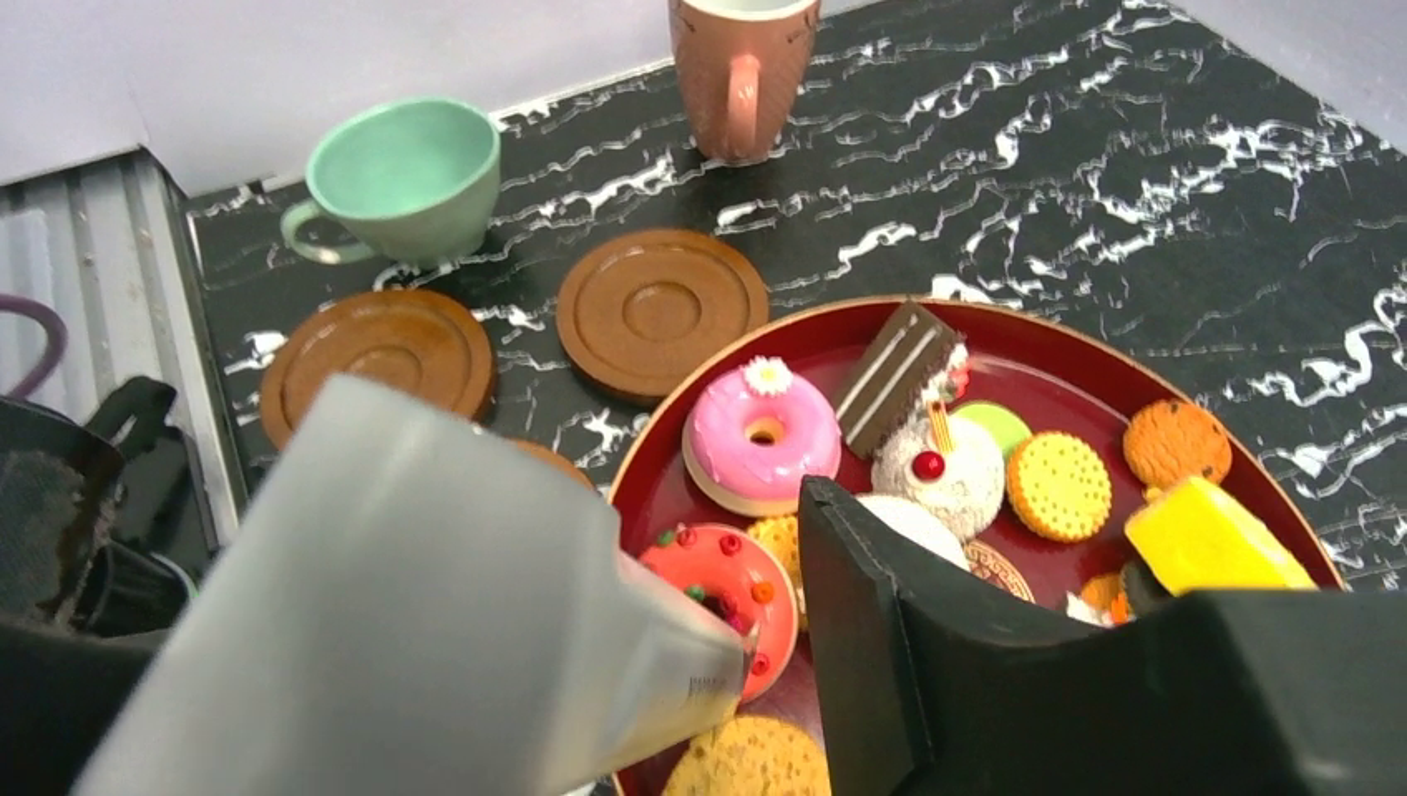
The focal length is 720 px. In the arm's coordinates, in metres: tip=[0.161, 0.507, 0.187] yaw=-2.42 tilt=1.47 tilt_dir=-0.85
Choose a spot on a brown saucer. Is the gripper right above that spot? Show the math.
Brown saucer: at (661, 297)
Going straight down, the gripper lands at: (683, 684)
Error right in the image ≈ -0.012 m
Error up in the image ≈ 0.192 m
Image right, in the arm's axes = (cos(yaw), sin(yaw)) = (cos(-2.42), sin(-2.42)) = (-0.751, -0.661)
Image up, in the arm's axes = (-sin(yaw), cos(yaw)) = (0.661, -0.751)
Move = error right × image right + error up × image up = -0.012 × (-0.751, -0.661) + 0.192 × (0.661, -0.751) = (0.136, -0.136) m
Target = tip + move = (0.161, 0.507) + (0.136, -0.136) = (0.297, 0.371) m
Distance to move = √(0.136² + (-0.136)²) = 0.192 m
Lined up (within 0.02 m)? 0.192 ≥ 0.02, so no
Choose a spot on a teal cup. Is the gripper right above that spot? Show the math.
Teal cup: at (402, 165)
Going straight down, the gripper lands at: (683, 684)
Error right in the image ≈ -0.153 m
Error up in the image ≈ 0.261 m
Image right, in the arm's axes = (cos(yaw), sin(yaw)) = (cos(-2.42), sin(-2.42)) = (-0.751, -0.661)
Image up, in the arm's axes = (-sin(yaw), cos(yaw)) = (0.661, -0.751)
Move = error right × image right + error up × image up = -0.153 × (-0.751, -0.661) + 0.261 × (0.661, -0.751) = (0.287, -0.095) m
Target = tip + move = (0.161, 0.507) + (0.287, -0.095) = (0.448, 0.412) m
Distance to move = √(0.287² + (-0.095)²) = 0.302 m
Lined up (within 0.02 m)? 0.302 ≥ 0.02, so no
